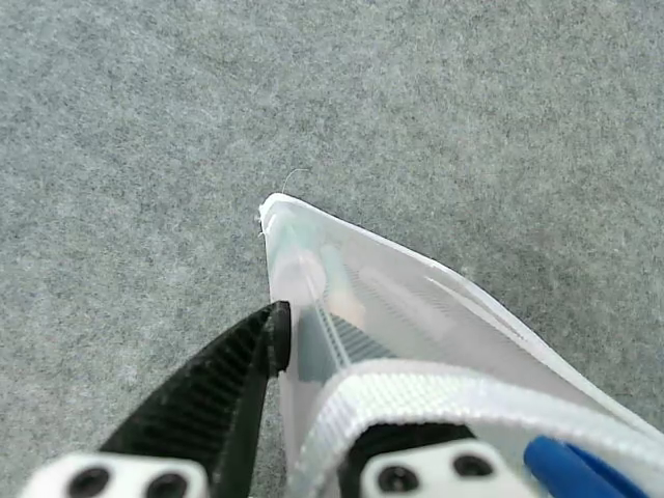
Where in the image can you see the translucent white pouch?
(414, 312)

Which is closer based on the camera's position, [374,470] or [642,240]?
[374,470]

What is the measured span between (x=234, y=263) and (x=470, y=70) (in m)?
0.191

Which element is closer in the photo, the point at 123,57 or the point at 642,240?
the point at 123,57

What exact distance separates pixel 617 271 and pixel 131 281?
12.08 inches

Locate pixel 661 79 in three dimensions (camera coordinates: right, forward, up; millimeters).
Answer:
(236, 326, 114)

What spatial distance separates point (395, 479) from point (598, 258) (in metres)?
0.295

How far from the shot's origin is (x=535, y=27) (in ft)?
1.019

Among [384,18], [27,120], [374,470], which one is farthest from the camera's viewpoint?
[384,18]

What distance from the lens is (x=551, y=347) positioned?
0.305 m

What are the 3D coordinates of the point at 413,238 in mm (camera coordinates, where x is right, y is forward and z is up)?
(57, 292, 4)

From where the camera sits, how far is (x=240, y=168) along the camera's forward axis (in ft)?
0.903

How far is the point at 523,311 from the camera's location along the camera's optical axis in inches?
11.89

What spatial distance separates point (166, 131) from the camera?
269 mm

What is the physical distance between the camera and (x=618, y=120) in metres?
0.319

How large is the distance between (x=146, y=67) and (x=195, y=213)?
8.6 cm

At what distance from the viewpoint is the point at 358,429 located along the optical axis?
0.280 feet

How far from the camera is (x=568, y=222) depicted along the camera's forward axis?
310mm
